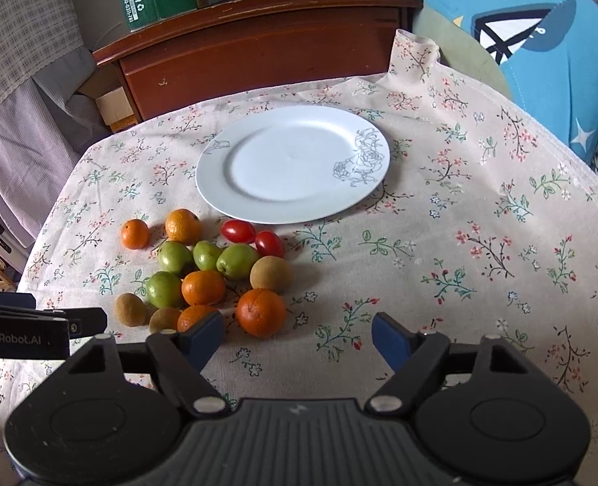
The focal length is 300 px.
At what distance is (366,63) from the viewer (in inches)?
15.57

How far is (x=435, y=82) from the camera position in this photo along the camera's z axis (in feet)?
1.009

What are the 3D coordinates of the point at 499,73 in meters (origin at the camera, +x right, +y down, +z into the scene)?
(0.191, -0.161, 0.204)

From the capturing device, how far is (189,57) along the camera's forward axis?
35.8 cm

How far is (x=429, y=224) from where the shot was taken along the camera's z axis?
0.235 meters

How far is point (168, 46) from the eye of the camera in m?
0.336

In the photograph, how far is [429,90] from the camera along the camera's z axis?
35.0 cm

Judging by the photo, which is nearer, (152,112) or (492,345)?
(492,345)

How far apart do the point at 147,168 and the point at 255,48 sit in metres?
0.228

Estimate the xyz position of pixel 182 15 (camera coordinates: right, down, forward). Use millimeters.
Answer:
(-155, -304, 293)

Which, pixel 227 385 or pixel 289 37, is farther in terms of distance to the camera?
pixel 289 37

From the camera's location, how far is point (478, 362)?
6.8 cm

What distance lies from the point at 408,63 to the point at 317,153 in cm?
20.5

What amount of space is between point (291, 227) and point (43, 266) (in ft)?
1.004

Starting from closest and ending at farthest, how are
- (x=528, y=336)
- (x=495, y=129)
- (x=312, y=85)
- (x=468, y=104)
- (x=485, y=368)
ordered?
(x=485, y=368) < (x=528, y=336) < (x=495, y=129) < (x=468, y=104) < (x=312, y=85)

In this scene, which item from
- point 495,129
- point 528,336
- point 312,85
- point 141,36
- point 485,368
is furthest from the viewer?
point 312,85

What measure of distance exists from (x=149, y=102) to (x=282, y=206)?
333 millimetres

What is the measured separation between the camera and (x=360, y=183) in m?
0.263

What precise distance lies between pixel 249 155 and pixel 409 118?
0.206 m

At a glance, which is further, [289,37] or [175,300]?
[289,37]

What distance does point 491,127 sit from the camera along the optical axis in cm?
24.4

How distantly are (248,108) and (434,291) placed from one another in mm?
338

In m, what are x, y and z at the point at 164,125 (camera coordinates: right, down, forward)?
(-0.212, -0.187, 0.415)
